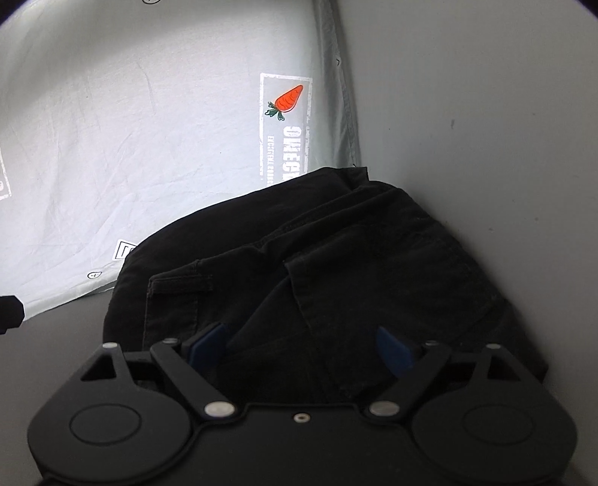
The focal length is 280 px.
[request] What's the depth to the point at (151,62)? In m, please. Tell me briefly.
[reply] The point at (151,62) sits 0.283 m from the camera.
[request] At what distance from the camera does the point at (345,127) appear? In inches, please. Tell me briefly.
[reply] The point at (345,127) sits 16.3 in from the camera.
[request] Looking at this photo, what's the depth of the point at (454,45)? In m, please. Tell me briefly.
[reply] The point at (454,45) has a depth from the camera of 0.175 m.
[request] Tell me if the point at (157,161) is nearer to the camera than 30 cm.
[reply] No
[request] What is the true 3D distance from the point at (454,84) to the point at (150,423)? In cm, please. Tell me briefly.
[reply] Straight-line distance, the point at (454,84) to the point at (150,423): 28.9 cm.
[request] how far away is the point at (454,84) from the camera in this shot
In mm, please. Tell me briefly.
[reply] The distance between the lens and the point at (454,84) is 195 mm.
